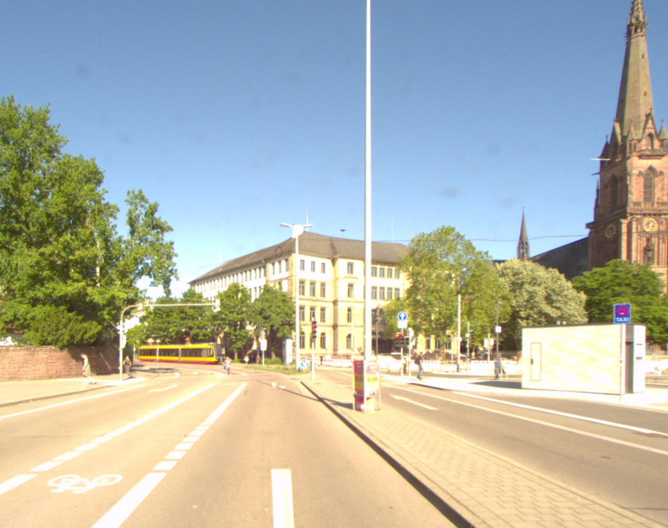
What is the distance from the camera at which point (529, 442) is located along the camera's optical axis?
28.0 feet

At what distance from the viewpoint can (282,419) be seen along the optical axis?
10.9 meters

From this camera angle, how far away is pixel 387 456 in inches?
253

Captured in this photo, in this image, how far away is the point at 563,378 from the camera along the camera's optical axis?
19.7 meters

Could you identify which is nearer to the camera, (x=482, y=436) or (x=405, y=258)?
(x=482, y=436)

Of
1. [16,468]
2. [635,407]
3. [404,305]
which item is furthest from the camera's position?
[404,305]

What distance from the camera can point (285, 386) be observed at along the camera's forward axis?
74.0 feet

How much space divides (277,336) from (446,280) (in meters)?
27.1

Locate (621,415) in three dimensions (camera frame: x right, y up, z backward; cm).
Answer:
(791, -429, -1302)

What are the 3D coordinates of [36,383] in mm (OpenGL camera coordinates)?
(-17920, -6863, -23527)

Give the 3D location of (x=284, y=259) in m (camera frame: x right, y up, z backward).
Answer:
(-9.16, 0.65, -79.70)

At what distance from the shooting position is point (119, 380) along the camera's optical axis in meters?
28.2

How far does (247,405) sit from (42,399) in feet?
29.3

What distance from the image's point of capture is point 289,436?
8.63 meters

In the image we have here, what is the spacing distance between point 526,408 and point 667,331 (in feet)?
282

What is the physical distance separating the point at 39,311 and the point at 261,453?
1139 inches

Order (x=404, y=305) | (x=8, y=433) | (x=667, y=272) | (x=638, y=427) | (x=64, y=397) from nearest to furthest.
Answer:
(x=8, y=433) < (x=638, y=427) < (x=64, y=397) < (x=404, y=305) < (x=667, y=272)

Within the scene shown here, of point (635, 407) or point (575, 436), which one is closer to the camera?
point (575, 436)

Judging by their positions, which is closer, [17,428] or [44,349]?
[17,428]

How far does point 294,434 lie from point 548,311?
234ft

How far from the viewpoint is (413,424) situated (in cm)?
1019

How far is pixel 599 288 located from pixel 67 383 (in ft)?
295

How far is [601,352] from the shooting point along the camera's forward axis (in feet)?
62.3
